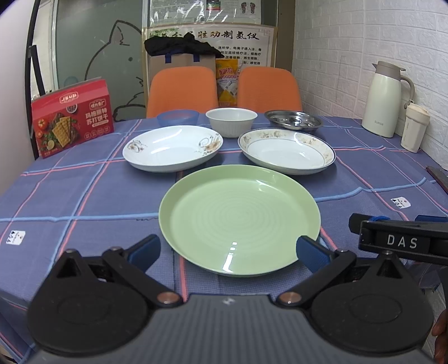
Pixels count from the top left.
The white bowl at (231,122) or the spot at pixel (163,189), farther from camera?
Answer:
the white bowl at (231,122)
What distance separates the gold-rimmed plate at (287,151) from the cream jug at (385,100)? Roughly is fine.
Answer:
45 cm
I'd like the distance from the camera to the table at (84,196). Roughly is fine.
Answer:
26 cm
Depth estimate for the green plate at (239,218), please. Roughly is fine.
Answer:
23 cm
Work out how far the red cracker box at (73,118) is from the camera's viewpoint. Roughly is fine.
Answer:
39 cm
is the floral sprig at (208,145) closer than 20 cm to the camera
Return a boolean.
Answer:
false
